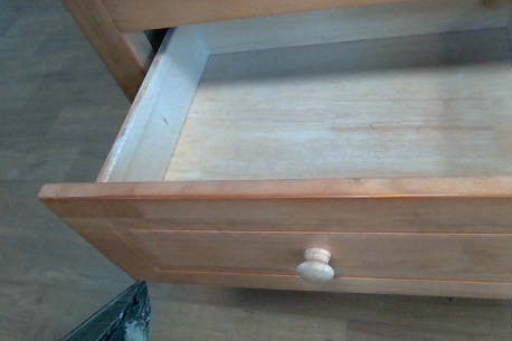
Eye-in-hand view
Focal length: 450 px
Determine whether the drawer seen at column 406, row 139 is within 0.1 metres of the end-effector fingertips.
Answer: no
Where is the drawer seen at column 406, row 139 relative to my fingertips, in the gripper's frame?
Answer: right: 0.099 metres / down: 0.090 metres / forward: 0.297 metres
